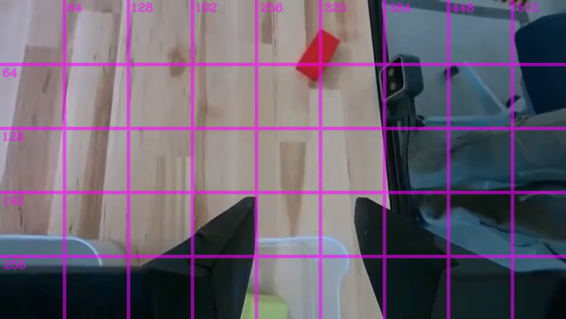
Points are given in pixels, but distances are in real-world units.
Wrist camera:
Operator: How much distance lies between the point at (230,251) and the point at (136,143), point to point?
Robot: Looks like 28.1 cm.
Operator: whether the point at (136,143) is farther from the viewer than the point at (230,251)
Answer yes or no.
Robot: Yes
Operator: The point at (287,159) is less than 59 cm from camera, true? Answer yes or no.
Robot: Yes
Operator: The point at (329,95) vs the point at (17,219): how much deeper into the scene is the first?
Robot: Around 9.6 cm deeper.
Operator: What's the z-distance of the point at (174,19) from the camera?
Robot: I'd say 34.3 cm.
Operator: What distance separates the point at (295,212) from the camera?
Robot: I'd say 32.4 cm.
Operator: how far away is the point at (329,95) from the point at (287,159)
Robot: The distance is about 10.2 cm.
